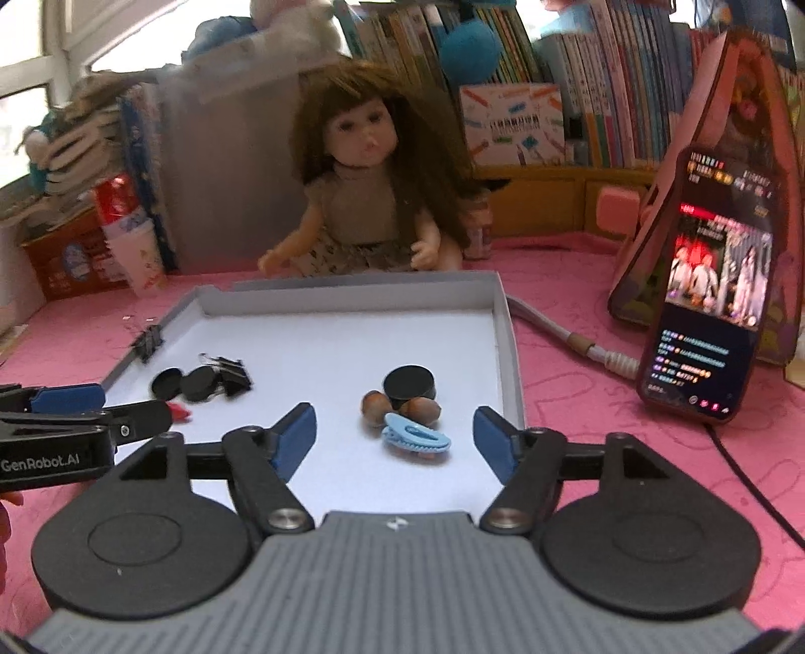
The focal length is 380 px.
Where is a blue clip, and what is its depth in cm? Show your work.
Pixel: (406, 434)
Endpoints: (386, 426), (445, 451)
Apparent size = √((445 - 386)² + (451 - 426)²) = 64 px
True size ≈ 3.5 cm
Depth = focal length × true size / apparent size = 380 × 3.5 / 64 = 20.8 cm
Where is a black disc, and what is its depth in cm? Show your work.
Pixel: (409, 382)
Endpoints: (384, 392), (433, 378)
Apparent size = √((433 - 384)² + (392 - 378)²) = 51 px
True size ≈ 3.2 cm
Depth = focal length × true size / apparent size = 380 × 3.2 / 51 = 23.8 cm
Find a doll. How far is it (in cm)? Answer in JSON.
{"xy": [381, 166], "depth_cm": 33.8}
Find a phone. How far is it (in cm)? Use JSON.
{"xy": [705, 332], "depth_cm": 17.2}
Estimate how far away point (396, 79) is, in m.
0.301
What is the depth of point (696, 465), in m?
0.155
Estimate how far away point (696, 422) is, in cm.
17.9
